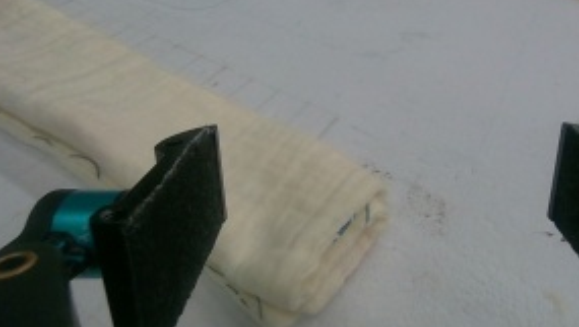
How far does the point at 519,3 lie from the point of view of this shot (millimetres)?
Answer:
around 345 millimetres
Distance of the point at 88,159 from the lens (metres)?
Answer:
around 0.196 metres
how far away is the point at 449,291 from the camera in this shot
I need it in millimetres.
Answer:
around 173 millimetres
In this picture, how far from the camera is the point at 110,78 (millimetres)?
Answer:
around 228 millimetres
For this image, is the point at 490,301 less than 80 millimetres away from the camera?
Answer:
no
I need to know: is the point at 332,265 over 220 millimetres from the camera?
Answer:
no
